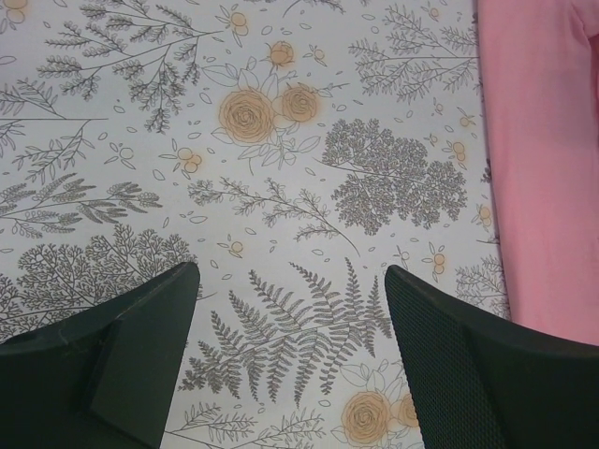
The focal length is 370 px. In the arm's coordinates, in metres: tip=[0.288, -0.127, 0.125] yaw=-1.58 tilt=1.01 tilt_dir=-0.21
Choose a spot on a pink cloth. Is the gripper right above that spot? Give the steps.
Pink cloth: at (537, 51)
Spot straight below the gripper: (243, 268)
Gap right in the picture ≈ 0.264 m
Gap up in the picture ≈ 0.197 m
Picture right, in the arm's axes = (cos(yaw), sin(yaw)) = (cos(-1.58), sin(-1.58)) = (-0.009, -1.000)
Picture up, in the arm's axes = (-sin(yaw), cos(yaw)) = (1.000, -0.009)
Move = gap right × picture right + gap up × picture up = 0.264 × (-0.009, -1.000) + 0.197 × (1.000, -0.009) = (0.195, -0.266) m
Target = tip + move = (0.288, -0.127) + (0.195, -0.266) = (0.483, -0.393) m
Distance to move = √(0.195² + (-0.266)²) = 0.330 m
Lined up (within 0.02 m)? 0.330 ≥ 0.02, so no
